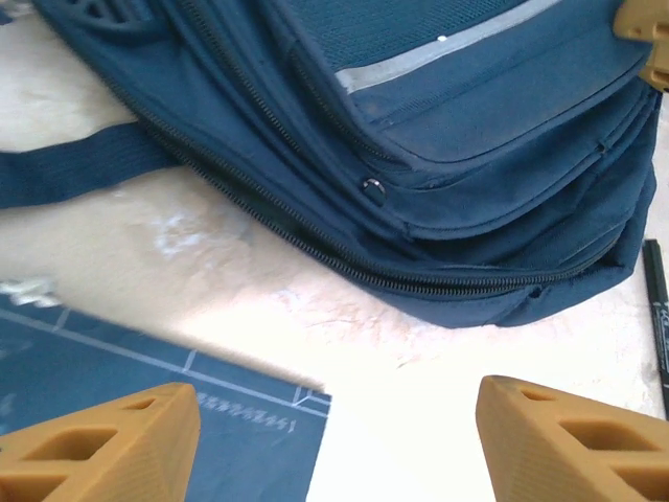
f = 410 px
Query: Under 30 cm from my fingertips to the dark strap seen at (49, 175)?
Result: Yes.
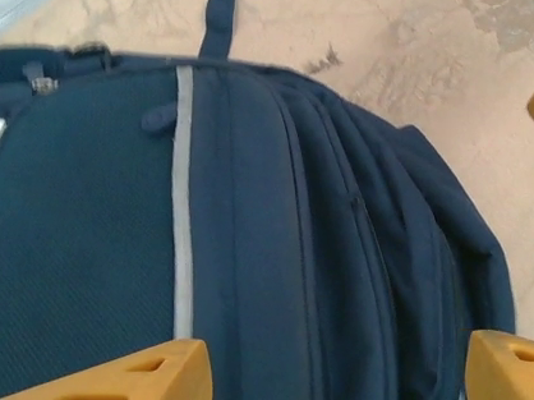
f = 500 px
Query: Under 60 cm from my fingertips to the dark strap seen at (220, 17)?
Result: Yes.
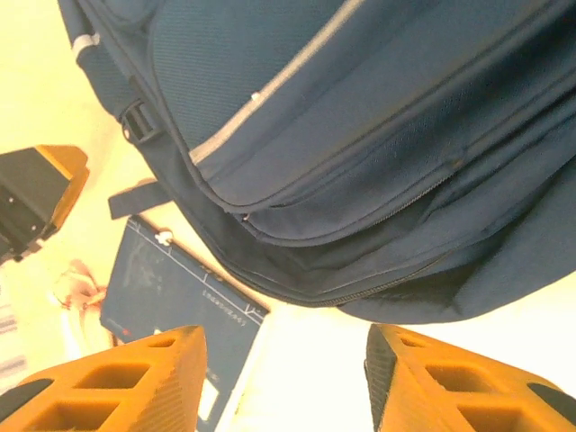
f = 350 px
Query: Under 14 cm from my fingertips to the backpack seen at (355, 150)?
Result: Yes.
